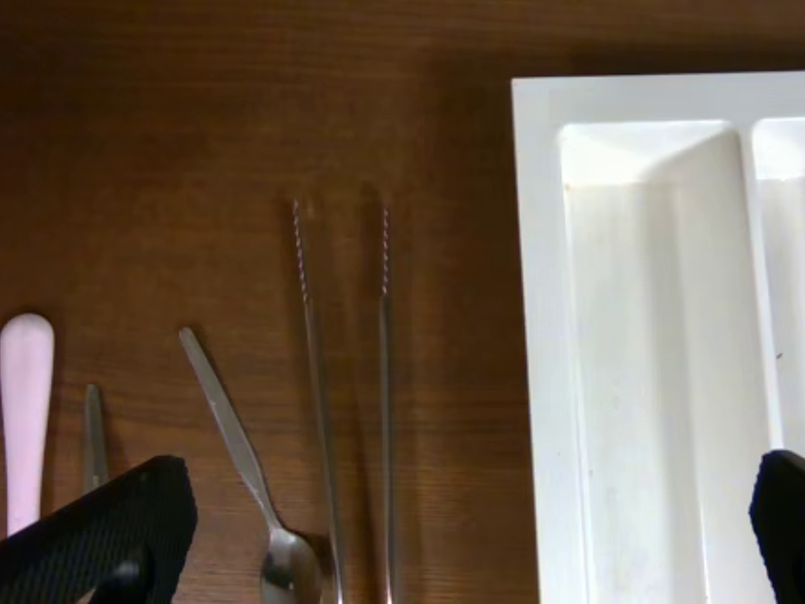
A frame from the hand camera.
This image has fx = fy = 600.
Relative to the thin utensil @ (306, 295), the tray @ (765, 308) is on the right in the image.
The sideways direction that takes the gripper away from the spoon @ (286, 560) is right.
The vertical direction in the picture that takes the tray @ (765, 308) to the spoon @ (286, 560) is down.
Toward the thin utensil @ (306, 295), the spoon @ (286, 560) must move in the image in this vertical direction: up.
